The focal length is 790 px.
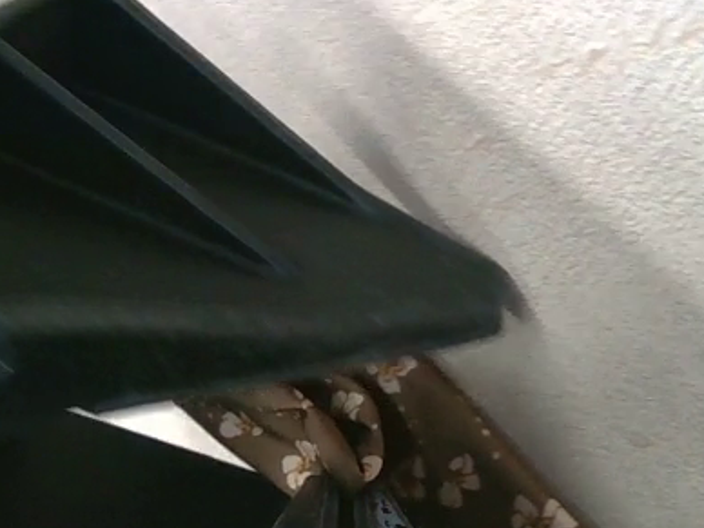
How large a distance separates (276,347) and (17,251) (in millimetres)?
33

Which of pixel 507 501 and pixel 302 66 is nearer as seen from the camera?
pixel 507 501

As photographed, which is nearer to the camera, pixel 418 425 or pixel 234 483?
pixel 418 425

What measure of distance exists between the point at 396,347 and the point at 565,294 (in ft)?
0.094

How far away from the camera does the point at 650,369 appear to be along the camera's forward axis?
0.110 meters

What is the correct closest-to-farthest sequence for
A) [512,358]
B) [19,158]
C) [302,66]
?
[19,158] → [512,358] → [302,66]

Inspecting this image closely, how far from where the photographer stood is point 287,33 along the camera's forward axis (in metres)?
0.153

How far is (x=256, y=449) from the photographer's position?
0.151 metres

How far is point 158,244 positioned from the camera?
0.339 ft

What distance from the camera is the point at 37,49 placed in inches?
4.29

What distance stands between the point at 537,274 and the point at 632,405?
2.4 cm

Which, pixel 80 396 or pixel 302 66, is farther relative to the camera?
pixel 302 66

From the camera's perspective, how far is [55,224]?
3.93 inches

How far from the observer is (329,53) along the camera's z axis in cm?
14.5

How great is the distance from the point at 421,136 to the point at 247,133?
3.1 centimetres

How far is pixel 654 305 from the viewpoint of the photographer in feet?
0.351

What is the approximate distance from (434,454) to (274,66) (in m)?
0.082

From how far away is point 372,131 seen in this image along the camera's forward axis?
0.464 ft

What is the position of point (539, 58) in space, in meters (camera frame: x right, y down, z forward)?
(0.026, -0.029, 0.111)

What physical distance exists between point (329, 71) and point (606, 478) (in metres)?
0.085

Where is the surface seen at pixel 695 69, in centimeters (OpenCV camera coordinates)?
(4.1, -2.3, 9.5)

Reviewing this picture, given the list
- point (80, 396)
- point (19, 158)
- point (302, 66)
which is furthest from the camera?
point (302, 66)

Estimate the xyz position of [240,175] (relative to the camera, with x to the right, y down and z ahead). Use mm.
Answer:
(-17, -13, 118)
